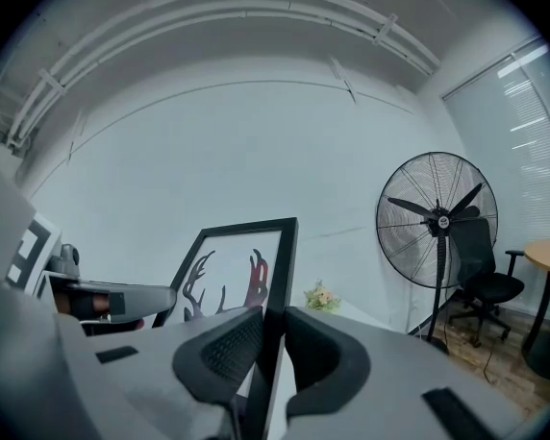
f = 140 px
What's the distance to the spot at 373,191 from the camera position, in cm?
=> approximately 78.3 cm
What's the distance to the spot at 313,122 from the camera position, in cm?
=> approximately 78.5 cm
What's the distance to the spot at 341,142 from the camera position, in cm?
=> approximately 79.2 cm
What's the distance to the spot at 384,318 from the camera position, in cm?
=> approximately 70.8 cm
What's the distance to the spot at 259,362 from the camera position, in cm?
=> approximately 8.0 cm
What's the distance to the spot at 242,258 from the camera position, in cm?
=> approximately 14.2 cm
